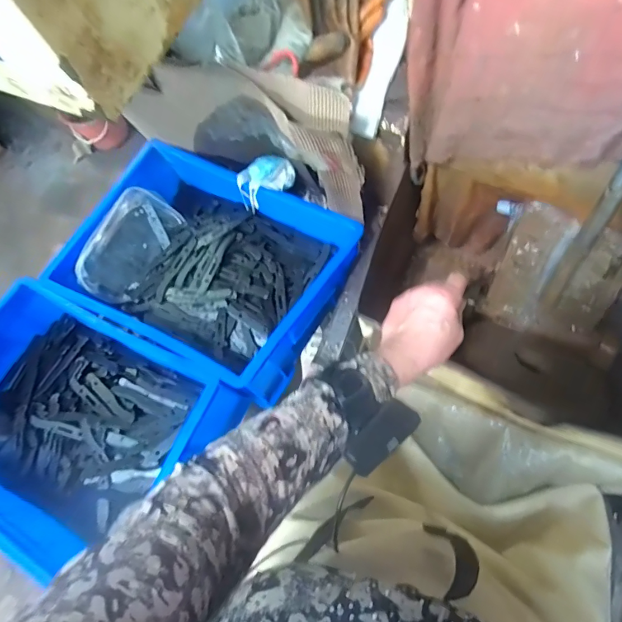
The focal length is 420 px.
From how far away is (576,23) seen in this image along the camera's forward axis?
14.24 inches

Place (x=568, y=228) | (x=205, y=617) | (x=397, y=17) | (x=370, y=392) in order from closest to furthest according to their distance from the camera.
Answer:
(x=205, y=617), (x=370, y=392), (x=568, y=228), (x=397, y=17)

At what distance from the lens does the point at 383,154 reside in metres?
0.598

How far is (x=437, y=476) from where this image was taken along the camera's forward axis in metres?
0.583

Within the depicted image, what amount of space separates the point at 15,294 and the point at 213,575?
63.4 centimetres

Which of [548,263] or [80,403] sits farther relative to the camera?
[80,403]

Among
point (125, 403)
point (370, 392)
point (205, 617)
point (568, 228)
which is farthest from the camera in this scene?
point (125, 403)

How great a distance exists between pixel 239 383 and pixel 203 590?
1.046 ft

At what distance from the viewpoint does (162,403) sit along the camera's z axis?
2.294 ft

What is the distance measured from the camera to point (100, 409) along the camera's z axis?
28.18 inches

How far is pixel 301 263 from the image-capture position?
2.350ft

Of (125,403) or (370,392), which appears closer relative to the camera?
(370,392)

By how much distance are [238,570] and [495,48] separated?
0.500 meters

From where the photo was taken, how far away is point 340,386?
375mm

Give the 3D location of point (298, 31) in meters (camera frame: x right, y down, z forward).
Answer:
(-0.011, -0.339, 0.522)

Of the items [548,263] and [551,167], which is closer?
[551,167]

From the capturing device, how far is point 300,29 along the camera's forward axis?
0.522 m

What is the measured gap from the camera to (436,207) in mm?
604

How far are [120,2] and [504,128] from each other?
0.376 m

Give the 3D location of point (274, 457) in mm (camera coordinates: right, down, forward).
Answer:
(-25, 111, 322)

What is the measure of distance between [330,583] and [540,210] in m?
0.466

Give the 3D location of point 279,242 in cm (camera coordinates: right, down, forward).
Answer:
(-4.8, -11.7, 73.5)

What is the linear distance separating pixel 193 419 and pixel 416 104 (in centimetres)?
49.0
